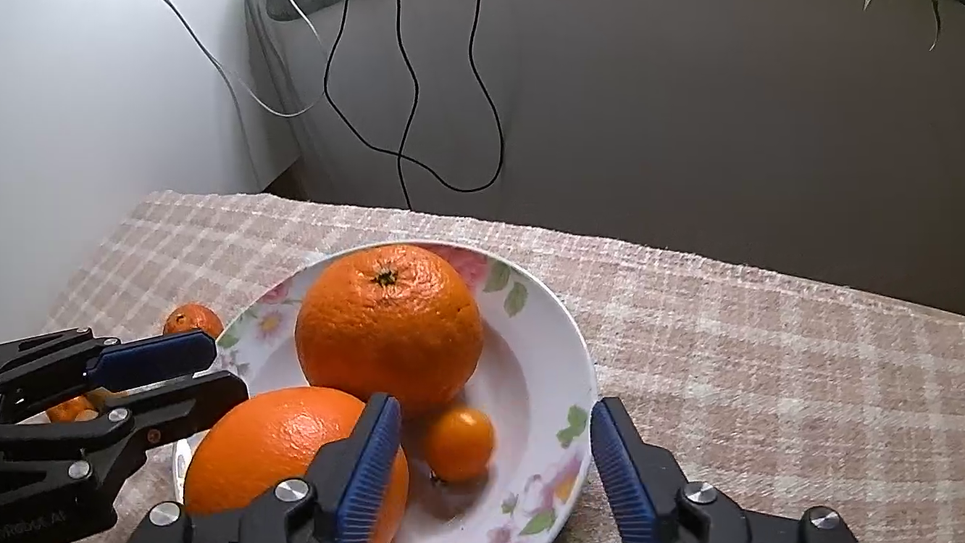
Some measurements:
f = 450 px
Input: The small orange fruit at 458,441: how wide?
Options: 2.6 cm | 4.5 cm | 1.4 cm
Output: 2.6 cm
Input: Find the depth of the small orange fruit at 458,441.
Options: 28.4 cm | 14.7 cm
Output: 14.7 cm
